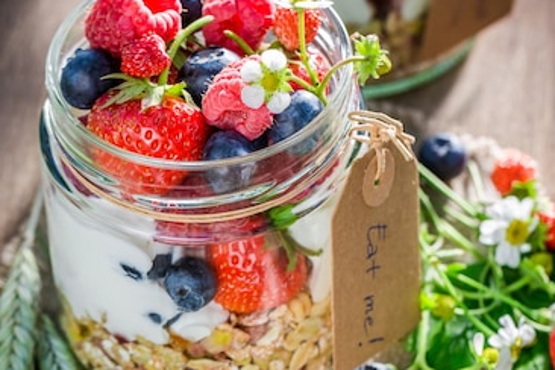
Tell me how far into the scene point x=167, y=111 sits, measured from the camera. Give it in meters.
0.522 meters.

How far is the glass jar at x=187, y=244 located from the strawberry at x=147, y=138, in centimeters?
3.0 centimeters.

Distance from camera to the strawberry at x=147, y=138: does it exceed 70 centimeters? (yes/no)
No.

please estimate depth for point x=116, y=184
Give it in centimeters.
52.7 centimeters.

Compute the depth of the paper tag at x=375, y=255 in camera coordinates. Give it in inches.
21.8 inches.

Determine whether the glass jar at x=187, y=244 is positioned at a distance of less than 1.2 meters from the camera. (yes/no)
Yes.

